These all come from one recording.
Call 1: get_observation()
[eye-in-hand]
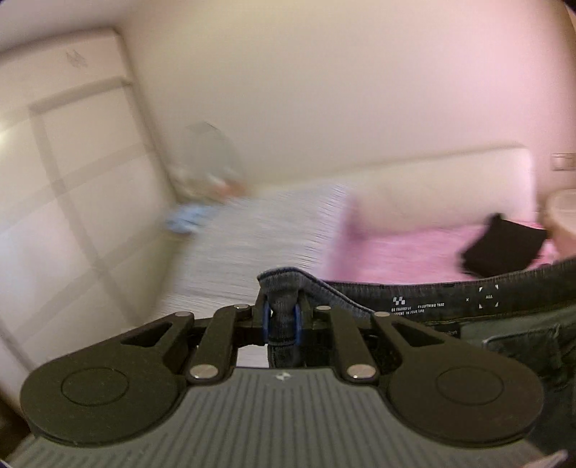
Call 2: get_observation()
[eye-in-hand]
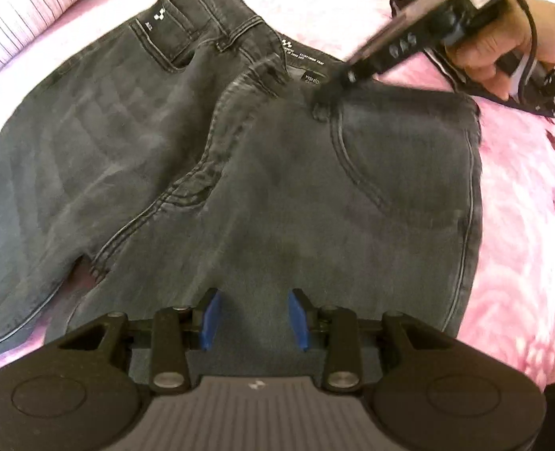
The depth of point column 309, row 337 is 8.5 centimeters.
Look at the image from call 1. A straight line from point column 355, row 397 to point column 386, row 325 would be 3.9 centimeters long.
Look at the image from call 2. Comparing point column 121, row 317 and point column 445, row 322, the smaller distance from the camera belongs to point column 121, row 317.
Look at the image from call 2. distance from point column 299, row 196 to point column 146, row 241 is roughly 11.0 centimeters
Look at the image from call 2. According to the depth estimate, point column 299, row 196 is 17.0 centimeters from the camera.
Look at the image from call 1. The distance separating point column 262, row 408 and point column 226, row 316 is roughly 5.0 centimeters.
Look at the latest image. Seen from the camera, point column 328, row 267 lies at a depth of 15.4 centimeters.
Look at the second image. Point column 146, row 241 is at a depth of 15.3 centimeters.
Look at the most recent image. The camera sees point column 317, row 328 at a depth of 8.7 centimeters.
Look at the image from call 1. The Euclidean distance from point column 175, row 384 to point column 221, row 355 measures 1.9 centimeters.
